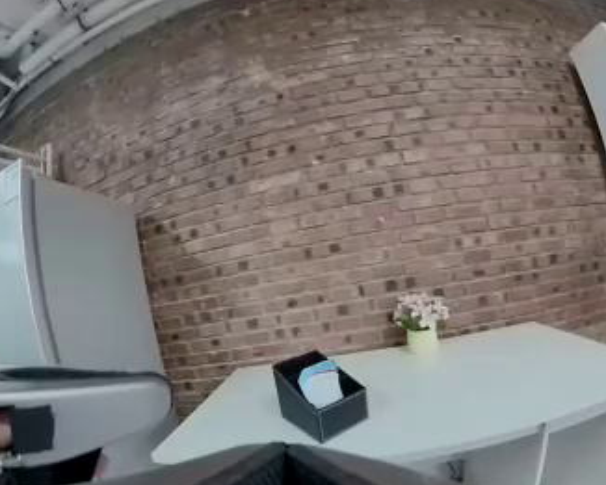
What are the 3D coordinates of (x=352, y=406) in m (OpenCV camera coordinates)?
(0.101, 0.313, 0.480)

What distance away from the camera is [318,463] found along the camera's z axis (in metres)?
0.076

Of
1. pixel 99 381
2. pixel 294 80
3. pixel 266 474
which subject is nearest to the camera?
pixel 266 474

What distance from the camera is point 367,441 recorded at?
1.388ft

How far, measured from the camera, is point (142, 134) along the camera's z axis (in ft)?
3.891

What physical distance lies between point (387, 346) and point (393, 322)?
0.095m

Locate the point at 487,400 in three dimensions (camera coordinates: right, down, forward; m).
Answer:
(0.402, 0.312, 0.476)

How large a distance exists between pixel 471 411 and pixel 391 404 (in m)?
0.175

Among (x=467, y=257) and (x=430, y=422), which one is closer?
(x=430, y=422)

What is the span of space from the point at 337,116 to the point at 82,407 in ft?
3.868

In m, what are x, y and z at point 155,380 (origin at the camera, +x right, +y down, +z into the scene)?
(-0.072, 0.064, 0.114)

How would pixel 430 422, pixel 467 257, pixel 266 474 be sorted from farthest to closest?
pixel 467 257
pixel 430 422
pixel 266 474

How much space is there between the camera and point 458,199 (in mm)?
1017

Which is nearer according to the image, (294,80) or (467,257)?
(467,257)

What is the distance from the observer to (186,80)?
1188 millimetres

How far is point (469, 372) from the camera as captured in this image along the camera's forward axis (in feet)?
2.063

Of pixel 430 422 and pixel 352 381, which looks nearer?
pixel 430 422

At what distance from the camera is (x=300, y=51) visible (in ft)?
3.751

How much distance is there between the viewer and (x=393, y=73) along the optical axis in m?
1.093

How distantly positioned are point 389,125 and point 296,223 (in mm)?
524

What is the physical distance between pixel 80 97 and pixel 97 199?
918mm

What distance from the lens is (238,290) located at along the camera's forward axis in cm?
106.5

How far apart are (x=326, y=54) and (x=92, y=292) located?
1263 millimetres
